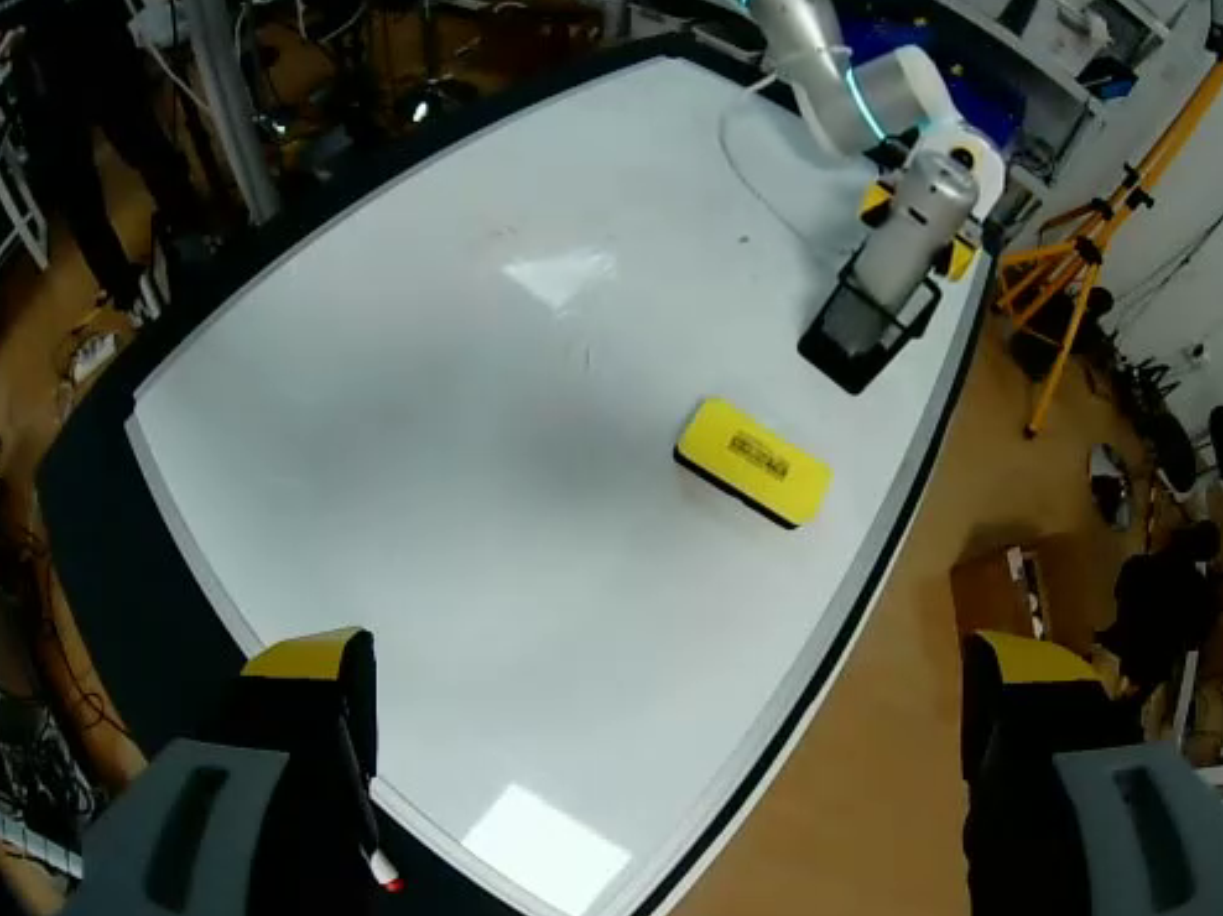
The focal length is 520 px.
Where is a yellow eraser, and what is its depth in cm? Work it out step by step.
Pixel: (724, 446)
Opposite edges: (688, 423), (819, 504)
Span in pixels = sqrt((819 - 688)^2 + (504 - 423)^2) = 154 px
Physical span ≈ 11.0 cm
Depth = focal length * physical span / span in pixels = 520 * 11.0 / 154 = 37.1 cm
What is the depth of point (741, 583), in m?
0.345
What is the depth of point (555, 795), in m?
0.255
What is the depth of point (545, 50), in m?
1.734
